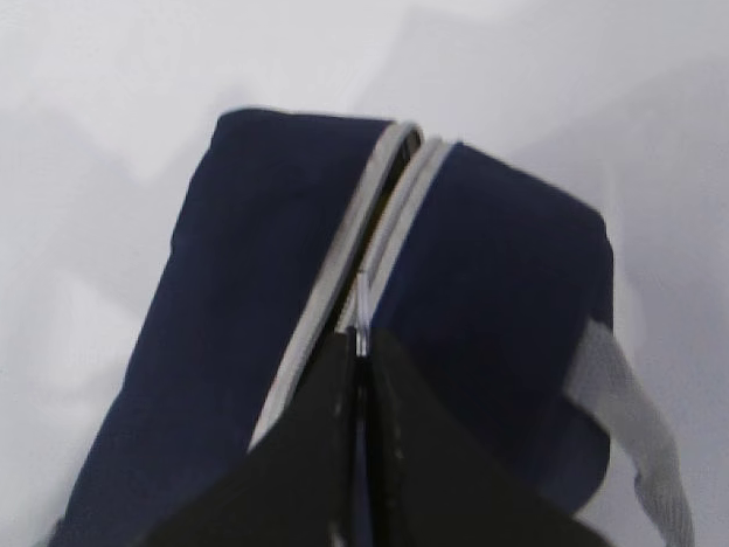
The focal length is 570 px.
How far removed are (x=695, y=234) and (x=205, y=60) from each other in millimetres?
380

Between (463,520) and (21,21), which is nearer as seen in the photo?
(463,520)

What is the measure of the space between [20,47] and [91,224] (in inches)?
8.13

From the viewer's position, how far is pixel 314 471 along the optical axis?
0.237ft

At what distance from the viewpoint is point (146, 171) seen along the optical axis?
0.439 meters

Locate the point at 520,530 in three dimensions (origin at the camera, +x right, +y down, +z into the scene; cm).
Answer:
(1.6, 2.6, 5.9)

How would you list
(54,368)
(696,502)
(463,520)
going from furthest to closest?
(54,368) > (696,502) > (463,520)

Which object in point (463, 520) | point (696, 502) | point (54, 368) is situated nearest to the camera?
point (463, 520)

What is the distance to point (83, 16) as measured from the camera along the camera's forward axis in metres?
0.508

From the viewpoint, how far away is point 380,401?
0.302 ft

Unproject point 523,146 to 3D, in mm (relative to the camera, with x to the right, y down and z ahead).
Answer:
(106, -85, 380)

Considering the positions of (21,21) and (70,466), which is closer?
(70,466)

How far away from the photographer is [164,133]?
0.448 m

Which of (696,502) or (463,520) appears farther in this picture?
(696,502)

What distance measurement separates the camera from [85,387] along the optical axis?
40.5 centimetres

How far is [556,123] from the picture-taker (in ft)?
1.241

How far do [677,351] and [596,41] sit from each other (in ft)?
0.686

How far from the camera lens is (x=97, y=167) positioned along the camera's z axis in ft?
1.477

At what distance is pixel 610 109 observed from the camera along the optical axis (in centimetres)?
37.1

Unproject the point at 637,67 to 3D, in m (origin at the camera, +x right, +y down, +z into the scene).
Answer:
(0.179, -0.135, 0.373)

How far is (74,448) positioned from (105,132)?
0.239 m

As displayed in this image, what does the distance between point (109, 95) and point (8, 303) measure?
0.596 ft

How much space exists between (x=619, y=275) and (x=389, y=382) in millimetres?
293
